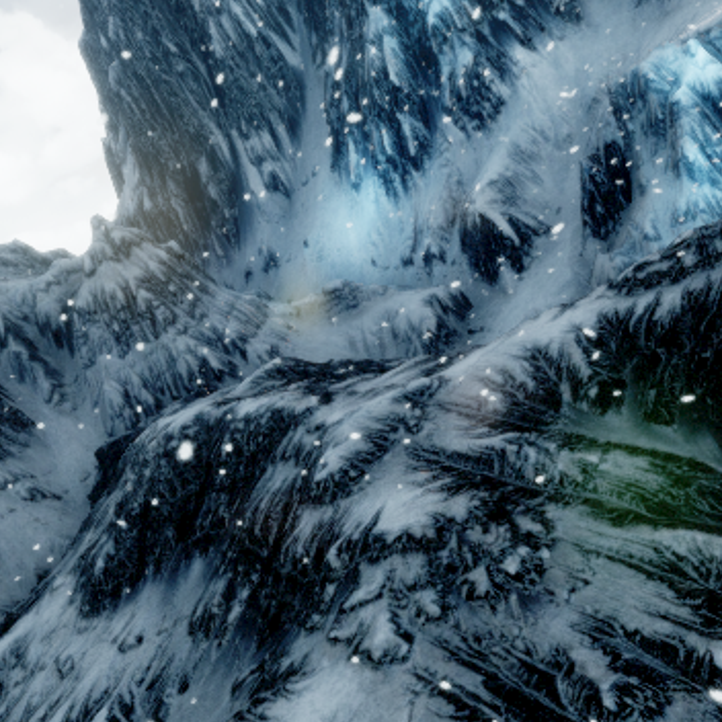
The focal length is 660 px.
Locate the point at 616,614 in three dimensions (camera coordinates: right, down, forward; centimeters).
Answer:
(179, 176, 457)

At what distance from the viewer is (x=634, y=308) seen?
723 cm

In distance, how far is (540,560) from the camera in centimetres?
518

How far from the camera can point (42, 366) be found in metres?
18.0

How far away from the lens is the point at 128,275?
1828 cm

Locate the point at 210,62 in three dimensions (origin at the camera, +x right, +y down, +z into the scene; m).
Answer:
(-7.12, -14.21, 31.03)

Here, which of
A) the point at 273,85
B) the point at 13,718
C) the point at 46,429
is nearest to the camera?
the point at 13,718

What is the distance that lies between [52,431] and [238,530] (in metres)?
10.4

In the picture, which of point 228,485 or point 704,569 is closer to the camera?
point 704,569

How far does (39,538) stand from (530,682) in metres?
13.0

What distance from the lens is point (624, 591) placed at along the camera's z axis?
15.4 feet

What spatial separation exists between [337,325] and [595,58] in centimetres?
1121

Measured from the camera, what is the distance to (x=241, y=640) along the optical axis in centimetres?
721

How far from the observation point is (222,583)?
812cm

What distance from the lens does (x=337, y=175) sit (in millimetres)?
26564

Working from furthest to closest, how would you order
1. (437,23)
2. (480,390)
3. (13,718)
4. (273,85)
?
(273,85) > (437,23) > (13,718) > (480,390)

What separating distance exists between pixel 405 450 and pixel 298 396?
286 cm

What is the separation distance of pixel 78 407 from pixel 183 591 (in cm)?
1025

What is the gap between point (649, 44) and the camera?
17785 mm

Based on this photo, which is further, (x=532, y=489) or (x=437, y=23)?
(x=437, y=23)

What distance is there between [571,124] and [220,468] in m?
14.9

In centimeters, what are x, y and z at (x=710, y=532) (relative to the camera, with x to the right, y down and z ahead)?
(261, 127, 485)

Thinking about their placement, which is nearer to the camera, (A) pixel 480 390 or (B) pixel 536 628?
(B) pixel 536 628
